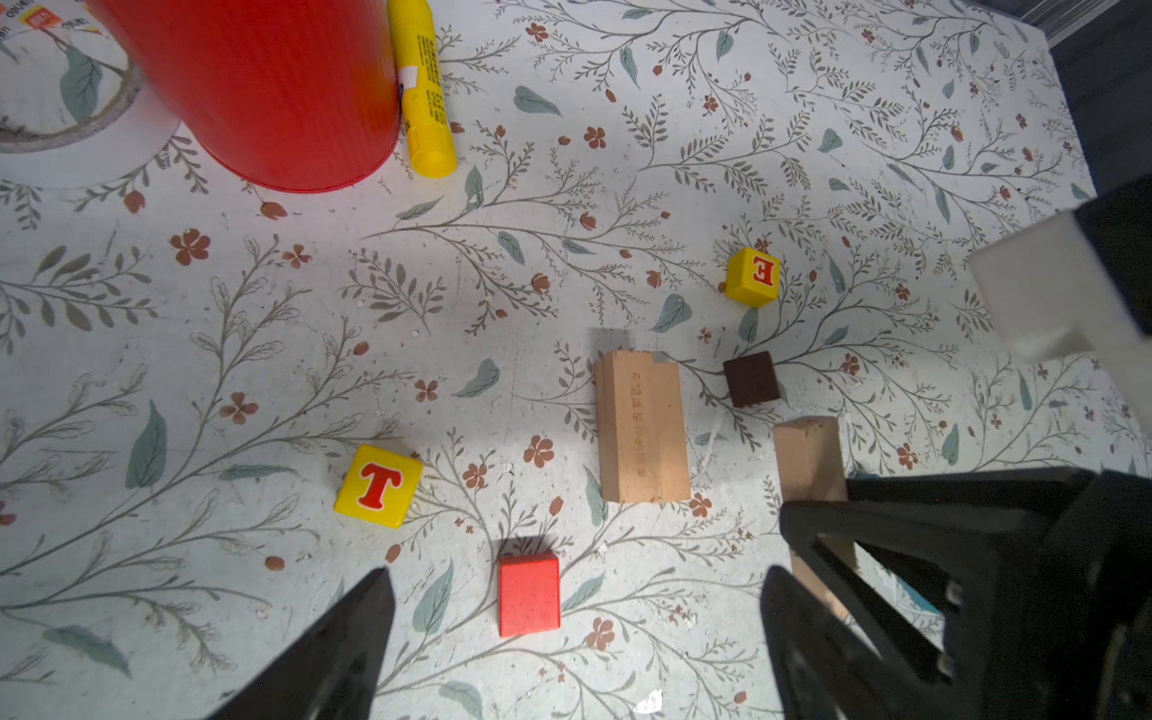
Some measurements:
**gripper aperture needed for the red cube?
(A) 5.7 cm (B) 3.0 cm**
(B) 3.0 cm

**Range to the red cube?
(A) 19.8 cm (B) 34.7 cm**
(A) 19.8 cm

